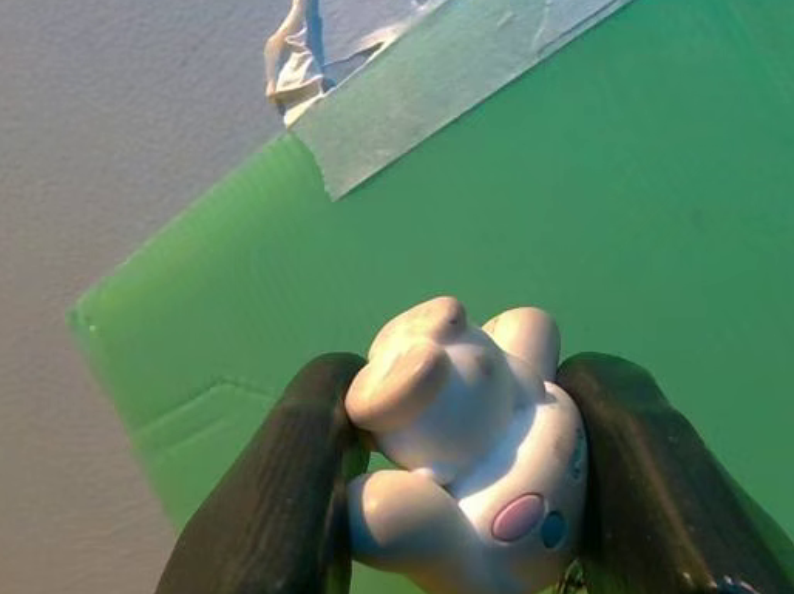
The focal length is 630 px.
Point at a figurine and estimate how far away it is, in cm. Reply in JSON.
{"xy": [467, 465], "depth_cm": 7.6}
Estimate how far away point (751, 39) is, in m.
0.102
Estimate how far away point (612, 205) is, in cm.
11.4
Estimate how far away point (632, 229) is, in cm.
11.4
